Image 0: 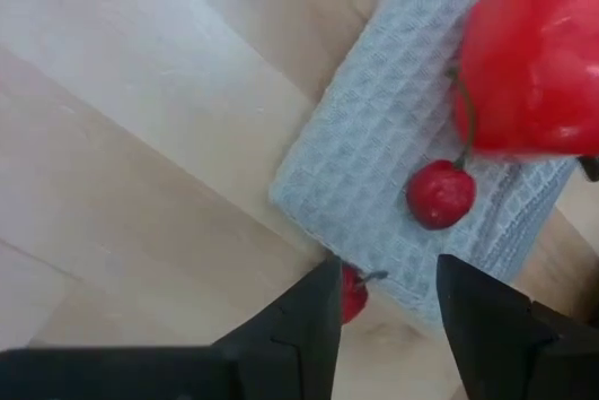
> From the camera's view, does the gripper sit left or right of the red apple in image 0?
left
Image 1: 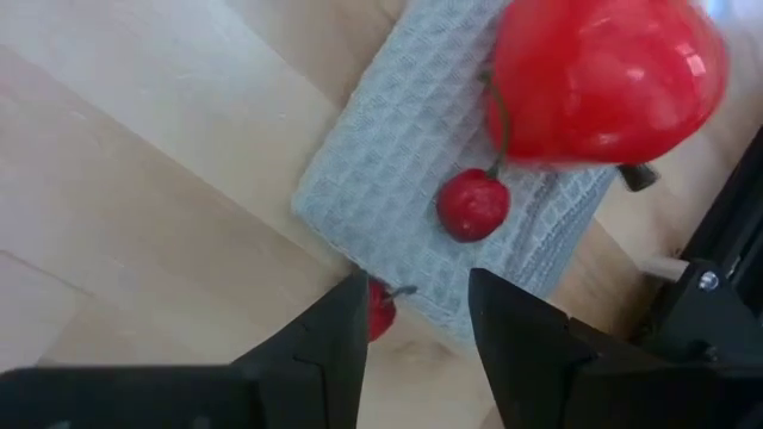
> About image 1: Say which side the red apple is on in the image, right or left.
right
